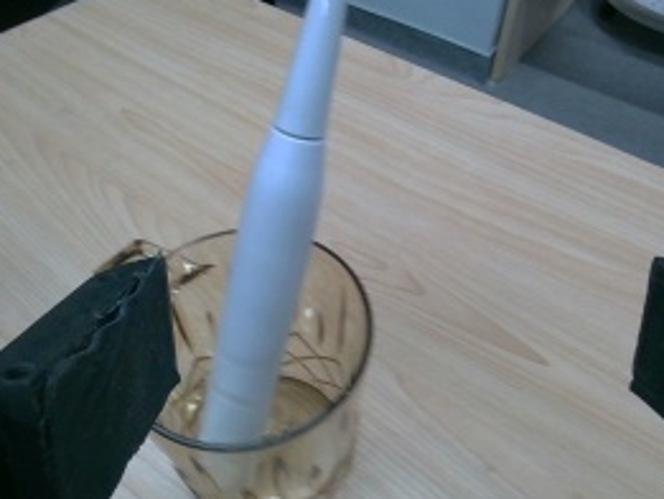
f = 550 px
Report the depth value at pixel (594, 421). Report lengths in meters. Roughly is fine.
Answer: Approximately 0.25 m.
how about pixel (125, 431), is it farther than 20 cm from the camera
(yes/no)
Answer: no
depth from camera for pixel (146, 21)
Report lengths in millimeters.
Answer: Looks like 473 mm.
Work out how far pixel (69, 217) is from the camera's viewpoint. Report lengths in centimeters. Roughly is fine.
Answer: Somewhere near 33 cm.
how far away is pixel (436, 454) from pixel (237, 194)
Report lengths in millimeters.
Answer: It's about 189 mm.
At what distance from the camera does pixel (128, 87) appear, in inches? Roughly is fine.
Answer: Approximately 16 in.
